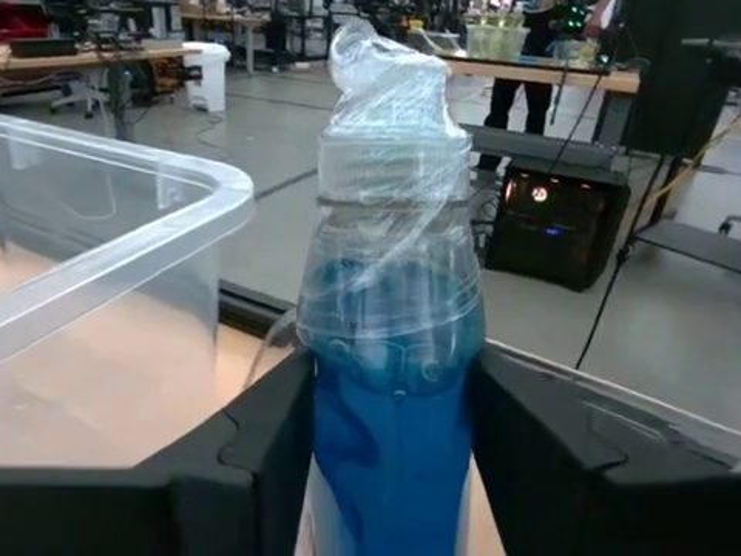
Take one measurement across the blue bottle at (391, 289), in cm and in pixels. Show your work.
Physical span ≈ 3.4 cm
Edge pixels: (301, 289), (477, 289)
Span in the image = 477 − 301 = 176 px
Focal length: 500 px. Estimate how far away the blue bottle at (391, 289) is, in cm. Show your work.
Depth = focal length × physical span / span in the image = 500 × 3.4 / 176 = 9.7 cm
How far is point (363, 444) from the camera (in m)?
0.094
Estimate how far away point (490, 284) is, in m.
2.227
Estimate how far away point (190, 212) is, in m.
0.145
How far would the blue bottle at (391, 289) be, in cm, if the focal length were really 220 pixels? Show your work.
Depth = focal length × physical span / span in the image = 220 × 3.4 / 176 = 4.2 cm
